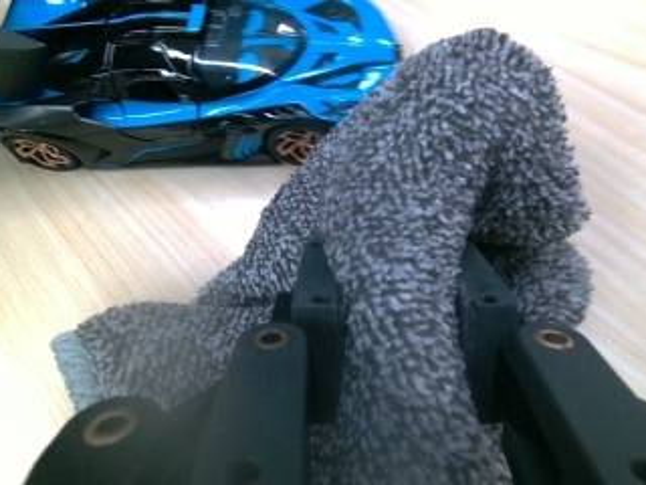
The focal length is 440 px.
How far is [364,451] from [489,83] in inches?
2.35

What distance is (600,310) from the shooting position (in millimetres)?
114

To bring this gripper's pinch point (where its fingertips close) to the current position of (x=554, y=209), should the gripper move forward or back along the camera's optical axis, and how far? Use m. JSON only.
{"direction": "back", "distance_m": 0.035}

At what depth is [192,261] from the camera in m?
0.138

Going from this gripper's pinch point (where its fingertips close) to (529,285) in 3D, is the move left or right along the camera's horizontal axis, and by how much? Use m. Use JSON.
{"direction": "right", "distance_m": 0.027}

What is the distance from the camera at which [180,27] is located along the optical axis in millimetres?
134

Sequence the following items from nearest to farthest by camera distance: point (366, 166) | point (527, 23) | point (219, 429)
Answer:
point (219, 429) < point (366, 166) < point (527, 23)

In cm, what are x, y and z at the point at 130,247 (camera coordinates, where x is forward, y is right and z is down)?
(14.4, -6.2, 0.2)

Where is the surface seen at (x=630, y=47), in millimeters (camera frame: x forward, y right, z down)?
(148, 108, -69)

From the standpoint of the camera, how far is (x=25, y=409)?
0.127 meters

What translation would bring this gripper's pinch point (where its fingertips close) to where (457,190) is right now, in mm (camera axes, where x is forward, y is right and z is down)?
(-42, 7, -17)

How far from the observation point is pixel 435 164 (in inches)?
2.74

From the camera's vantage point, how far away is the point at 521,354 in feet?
0.199

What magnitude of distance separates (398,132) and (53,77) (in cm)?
12.1

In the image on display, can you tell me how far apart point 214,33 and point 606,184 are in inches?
5.04

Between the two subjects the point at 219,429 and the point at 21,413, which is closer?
the point at 219,429

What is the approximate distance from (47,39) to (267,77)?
0.237ft

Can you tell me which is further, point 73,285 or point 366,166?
point 73,285

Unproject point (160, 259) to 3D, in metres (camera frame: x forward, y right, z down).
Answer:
(0.140, -0.051, 0.005)

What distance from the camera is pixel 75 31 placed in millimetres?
139

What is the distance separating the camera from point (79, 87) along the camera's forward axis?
137 millimetres

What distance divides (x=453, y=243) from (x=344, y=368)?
26 mm

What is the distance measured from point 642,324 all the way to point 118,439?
12.4 cm

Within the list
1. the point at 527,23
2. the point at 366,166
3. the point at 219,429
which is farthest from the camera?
the point at 527,23

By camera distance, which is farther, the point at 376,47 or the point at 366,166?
the point at 376,47

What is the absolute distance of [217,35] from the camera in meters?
0.135

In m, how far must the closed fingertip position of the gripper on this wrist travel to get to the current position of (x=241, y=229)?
0.051
